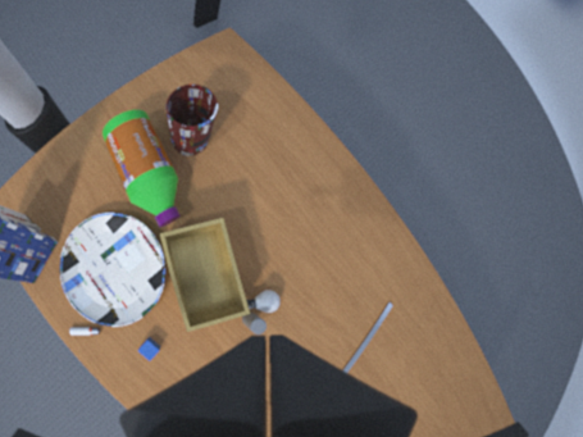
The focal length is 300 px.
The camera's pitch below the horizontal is 68 degrees.
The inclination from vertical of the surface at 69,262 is 56 degrees.
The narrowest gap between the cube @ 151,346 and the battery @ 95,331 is 5.9 cm.
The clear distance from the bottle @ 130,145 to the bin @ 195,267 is 1.3 cm.
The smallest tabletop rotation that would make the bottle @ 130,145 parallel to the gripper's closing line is 61 degrees.
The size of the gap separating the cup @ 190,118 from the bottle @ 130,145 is 1.6 cm.
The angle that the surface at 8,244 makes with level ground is 79 degrees.
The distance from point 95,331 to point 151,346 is 8.3 cm.
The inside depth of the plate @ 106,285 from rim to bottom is 1.6 cm.
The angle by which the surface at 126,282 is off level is 0 degrees.
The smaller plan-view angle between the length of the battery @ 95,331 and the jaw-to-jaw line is 4 degrees.
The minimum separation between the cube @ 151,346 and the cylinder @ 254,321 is 12.0 cm.
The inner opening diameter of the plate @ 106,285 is 14.7 cm.
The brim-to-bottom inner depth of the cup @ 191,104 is 9.0 cm.
